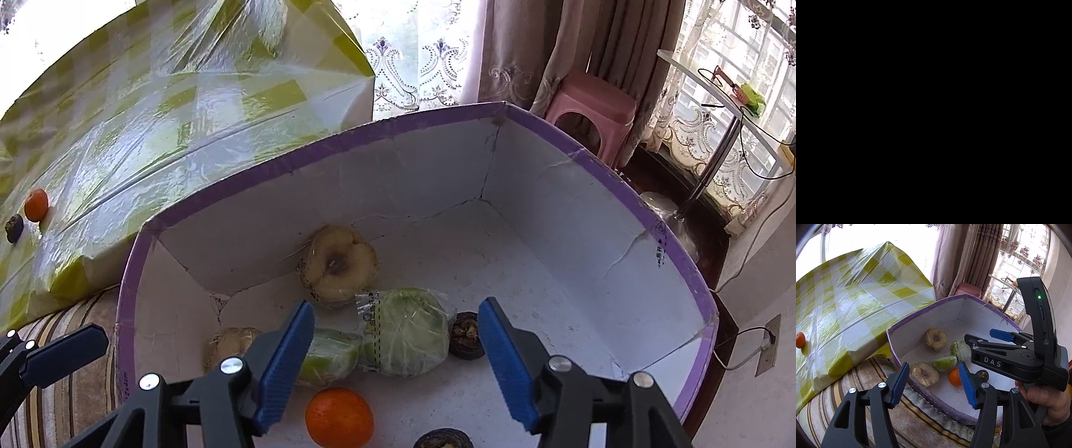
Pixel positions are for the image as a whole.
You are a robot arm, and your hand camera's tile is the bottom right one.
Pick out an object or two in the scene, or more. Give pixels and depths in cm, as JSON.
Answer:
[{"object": "yellow-checked plastic cover", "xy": [847, 301], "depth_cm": 22.3}, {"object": "striped cushion", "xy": [865, 382], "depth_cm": 12.5}]

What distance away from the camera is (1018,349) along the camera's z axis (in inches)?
3.68

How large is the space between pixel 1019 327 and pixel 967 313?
0.650 feet

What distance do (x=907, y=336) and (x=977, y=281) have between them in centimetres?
146.6

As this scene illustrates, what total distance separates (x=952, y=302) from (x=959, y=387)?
0.242m

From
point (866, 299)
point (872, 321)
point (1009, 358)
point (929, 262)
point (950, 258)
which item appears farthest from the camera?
point (929, 262)

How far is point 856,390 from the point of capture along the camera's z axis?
2.27 inches

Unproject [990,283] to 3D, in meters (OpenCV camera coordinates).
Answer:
(0.815, -0.806, 1.251)

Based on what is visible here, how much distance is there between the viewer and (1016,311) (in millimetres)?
1348

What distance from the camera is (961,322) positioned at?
0.404m

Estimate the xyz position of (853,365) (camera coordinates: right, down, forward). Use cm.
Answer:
(-14.1, 4.7, 14.0)

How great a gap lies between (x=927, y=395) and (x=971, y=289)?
3.884 feet

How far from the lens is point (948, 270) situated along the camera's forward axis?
0.897 m

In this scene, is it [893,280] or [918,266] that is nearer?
[893,280]

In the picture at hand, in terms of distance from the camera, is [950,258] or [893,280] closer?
[893,280]

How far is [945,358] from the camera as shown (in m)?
0.234

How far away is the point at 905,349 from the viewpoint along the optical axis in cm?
26.8

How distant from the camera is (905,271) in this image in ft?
0.965
